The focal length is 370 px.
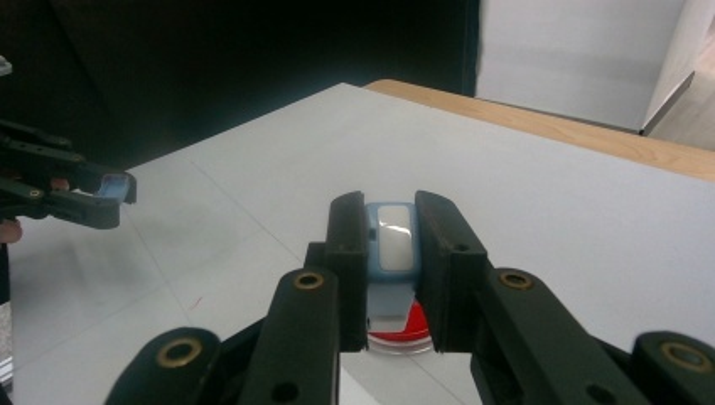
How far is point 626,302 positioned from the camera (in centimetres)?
23.0

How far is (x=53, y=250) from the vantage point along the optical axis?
0.351 m

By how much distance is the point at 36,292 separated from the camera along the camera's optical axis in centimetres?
30.7

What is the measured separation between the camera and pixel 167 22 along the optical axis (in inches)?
35.34

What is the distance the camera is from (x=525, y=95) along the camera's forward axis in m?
1.590

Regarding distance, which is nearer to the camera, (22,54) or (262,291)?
(262,291)

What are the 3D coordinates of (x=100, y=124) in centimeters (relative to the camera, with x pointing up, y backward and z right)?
(20.5, -93.8, -66.1)

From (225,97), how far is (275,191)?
0.754m

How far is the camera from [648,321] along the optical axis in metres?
0.219

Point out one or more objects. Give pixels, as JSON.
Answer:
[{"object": "pale window", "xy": [395, 237]}]

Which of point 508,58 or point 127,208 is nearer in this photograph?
point 127,208

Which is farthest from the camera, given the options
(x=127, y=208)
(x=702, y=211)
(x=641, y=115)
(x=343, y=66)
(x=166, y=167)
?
(x=641, y=115)

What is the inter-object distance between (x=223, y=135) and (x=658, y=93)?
164.7 centimetres

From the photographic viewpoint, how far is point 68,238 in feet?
1.196

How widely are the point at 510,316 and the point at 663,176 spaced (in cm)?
36.9

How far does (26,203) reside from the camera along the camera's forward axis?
231mm

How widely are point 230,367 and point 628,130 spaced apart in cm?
179.6

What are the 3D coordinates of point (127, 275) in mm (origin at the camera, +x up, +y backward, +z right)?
(-63, -313, -197)
